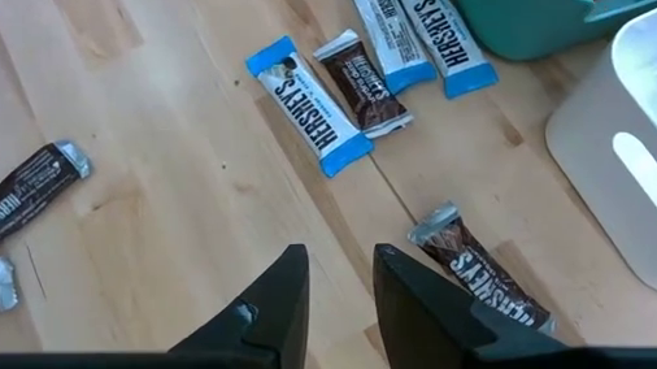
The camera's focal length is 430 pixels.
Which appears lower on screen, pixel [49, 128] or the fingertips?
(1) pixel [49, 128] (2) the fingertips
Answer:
2
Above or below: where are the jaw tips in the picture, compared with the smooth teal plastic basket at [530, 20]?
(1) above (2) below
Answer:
2
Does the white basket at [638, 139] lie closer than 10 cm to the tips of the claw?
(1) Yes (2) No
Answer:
2
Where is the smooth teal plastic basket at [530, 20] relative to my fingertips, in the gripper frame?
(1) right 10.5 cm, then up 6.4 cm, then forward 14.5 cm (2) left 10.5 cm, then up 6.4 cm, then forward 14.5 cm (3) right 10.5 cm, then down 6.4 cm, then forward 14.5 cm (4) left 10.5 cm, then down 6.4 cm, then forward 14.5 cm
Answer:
1
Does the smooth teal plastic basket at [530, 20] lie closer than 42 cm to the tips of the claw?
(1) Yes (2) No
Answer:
1
